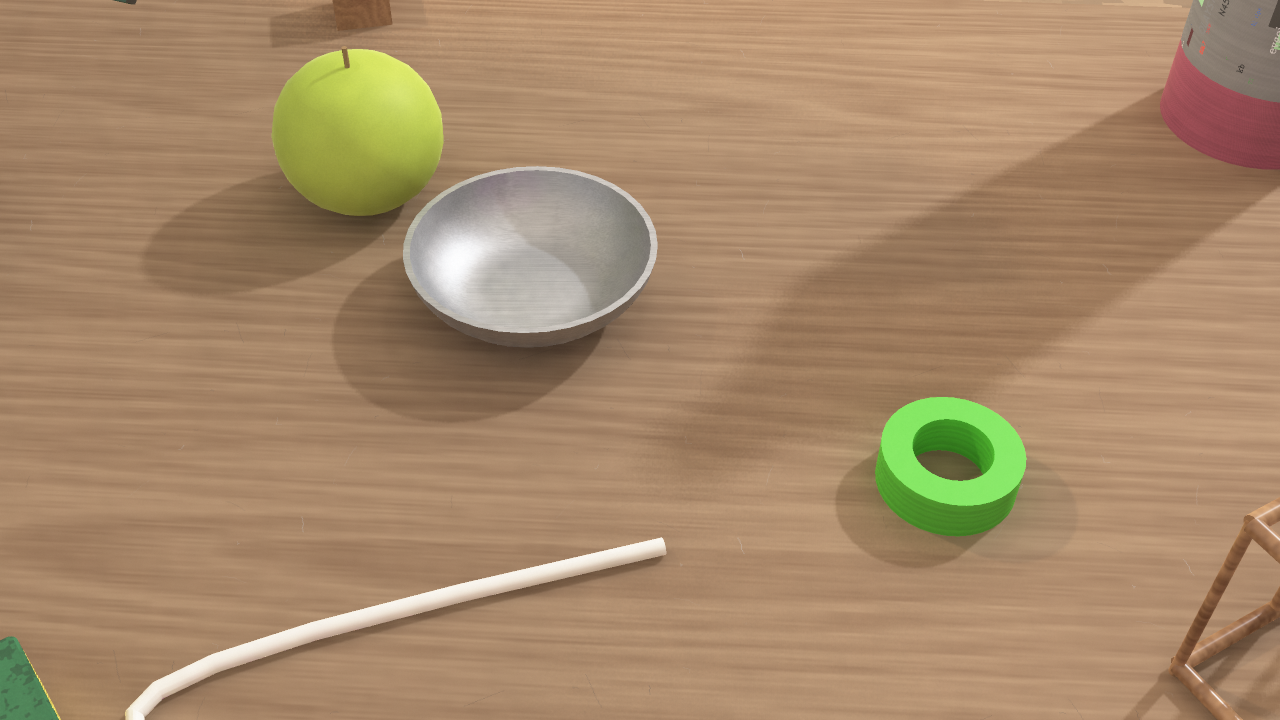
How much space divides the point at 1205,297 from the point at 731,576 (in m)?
0.274

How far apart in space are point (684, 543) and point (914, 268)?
0.195m

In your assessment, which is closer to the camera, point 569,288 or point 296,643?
point 296,643

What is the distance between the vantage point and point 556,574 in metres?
0.515

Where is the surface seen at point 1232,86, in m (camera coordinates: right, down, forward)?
(0.291, -0.134, 0.678)

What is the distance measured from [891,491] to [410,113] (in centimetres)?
27.5

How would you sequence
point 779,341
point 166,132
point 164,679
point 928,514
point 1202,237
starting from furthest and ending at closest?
point 166,132, point 1202,237, point 779,341, point 928,514, point 164,679

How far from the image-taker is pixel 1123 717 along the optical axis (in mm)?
481

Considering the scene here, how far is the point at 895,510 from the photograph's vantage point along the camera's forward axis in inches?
21.34

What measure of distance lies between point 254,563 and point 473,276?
174 millimetres

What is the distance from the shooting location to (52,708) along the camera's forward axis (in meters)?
0.446

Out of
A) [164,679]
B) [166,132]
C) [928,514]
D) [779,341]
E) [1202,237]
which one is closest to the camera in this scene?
[164,679]

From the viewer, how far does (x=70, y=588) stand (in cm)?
51.5

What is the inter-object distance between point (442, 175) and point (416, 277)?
107mm

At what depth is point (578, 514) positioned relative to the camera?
1.777ft

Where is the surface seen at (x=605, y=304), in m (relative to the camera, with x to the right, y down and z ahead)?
(-0.015, -0.025, 0.616)

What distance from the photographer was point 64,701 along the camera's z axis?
1.582 feet

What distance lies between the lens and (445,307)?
23.89 inches

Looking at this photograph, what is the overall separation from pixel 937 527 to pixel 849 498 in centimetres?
3.6

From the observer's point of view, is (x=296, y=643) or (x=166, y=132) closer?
(x=296, y=643)

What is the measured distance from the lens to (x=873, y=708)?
18.99 inches

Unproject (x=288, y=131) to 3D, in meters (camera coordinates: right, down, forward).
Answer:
(-0.159, -0.104, 0.625)

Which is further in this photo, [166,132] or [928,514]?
[166,132]
